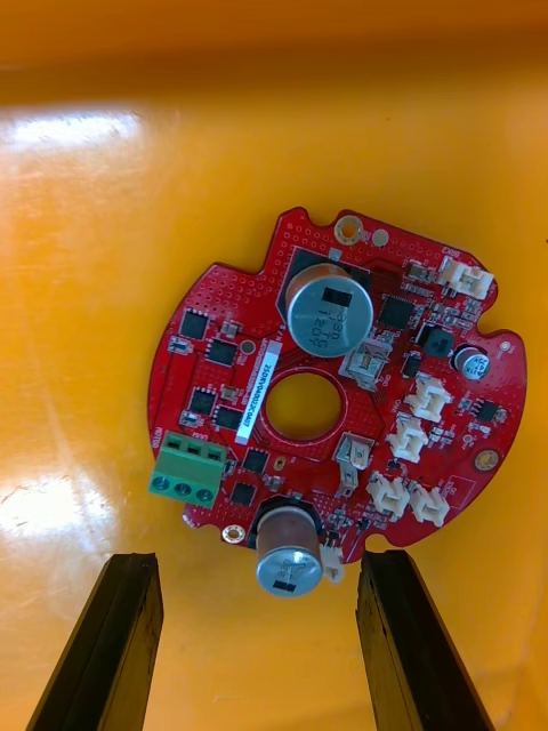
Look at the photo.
**Question:** What depth would a depth sensor at the camera report for the red board near <330, 400>?
**Answer:** around 11.5 cm

**Question:** How far back from the lens is the surface at <258, 621>?
**Answer:** around 14.7 cm

**Question:** closer to camera: the surface at <174, 647> or the surface at <244, 298>?
**Answer:** the surface at <244, 298>

**Question:** Work out how far the surface at <144, 104> is from the camera's viewpoint.
**Answer:** around 8.6 cm

